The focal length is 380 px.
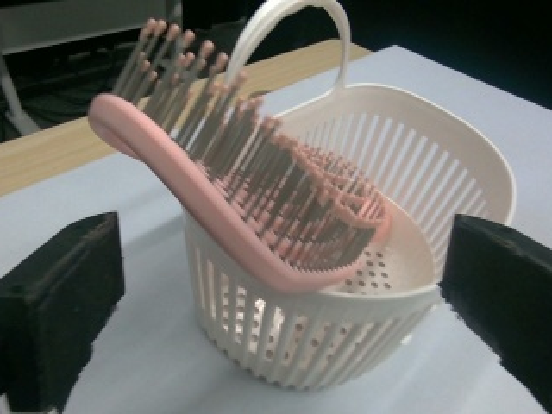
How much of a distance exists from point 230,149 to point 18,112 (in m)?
1.587

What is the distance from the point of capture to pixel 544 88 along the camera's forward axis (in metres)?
0.624

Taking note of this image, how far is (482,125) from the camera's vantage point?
0.427 m

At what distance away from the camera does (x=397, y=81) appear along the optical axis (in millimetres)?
474

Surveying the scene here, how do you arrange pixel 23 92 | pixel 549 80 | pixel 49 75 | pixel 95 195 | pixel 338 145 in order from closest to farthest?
pixel 338 145 → pixel 95 195 → pixel 549 80 → pixel 23 92 → pixel 49 75

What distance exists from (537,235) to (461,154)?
153mm

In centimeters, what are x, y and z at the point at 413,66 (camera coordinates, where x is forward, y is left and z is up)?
(51.2, -18.2, 18.8)

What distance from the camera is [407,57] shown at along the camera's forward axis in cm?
53.1

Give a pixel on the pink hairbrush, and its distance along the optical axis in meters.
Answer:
(247, 185), 0.103 meters

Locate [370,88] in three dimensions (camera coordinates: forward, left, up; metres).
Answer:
(0.227, -0.055, 0.070)

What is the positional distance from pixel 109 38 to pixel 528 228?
80.06 inches

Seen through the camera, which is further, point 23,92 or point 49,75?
point 49,75

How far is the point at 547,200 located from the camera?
0.344 m

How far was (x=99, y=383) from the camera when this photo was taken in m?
0.182

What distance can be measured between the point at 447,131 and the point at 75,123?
0.335 m

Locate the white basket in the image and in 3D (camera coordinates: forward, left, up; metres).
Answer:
[435,156], at (0.226, -0.093, 0.030)

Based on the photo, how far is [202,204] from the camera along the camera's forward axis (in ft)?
0.280

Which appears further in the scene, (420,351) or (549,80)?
(549,80)

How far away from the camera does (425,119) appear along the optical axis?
224mm
